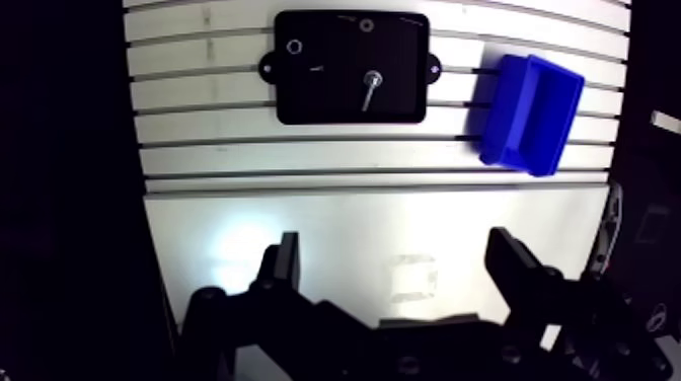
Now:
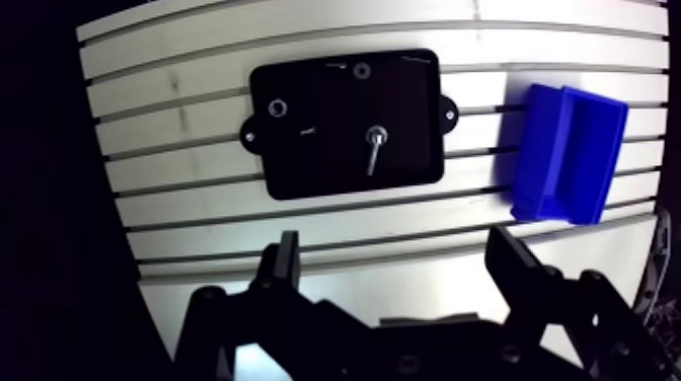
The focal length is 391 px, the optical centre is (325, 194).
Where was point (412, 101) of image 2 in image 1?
[405, 55]
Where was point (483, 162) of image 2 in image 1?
[459, 113]
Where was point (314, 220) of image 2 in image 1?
[312, 147]
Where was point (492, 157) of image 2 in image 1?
[466, 110]
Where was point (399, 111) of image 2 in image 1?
[394, 61]
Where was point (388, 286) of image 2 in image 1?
[370, 213]
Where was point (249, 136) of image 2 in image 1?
[267, 67]
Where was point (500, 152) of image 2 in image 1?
[473, 107]
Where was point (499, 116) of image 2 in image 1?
[475, 76]
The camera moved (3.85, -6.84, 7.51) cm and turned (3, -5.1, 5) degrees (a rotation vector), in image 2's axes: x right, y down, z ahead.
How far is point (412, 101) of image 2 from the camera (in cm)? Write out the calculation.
In image 1: (405, 55)
Lens distortion: too large to triangulate
Depth by eye ≈ 40.8 cm
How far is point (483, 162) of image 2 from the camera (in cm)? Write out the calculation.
In image 1: (459, 113)
Lens distortion: too large to triangulate
Depth by eye ≈ 43.9 cm
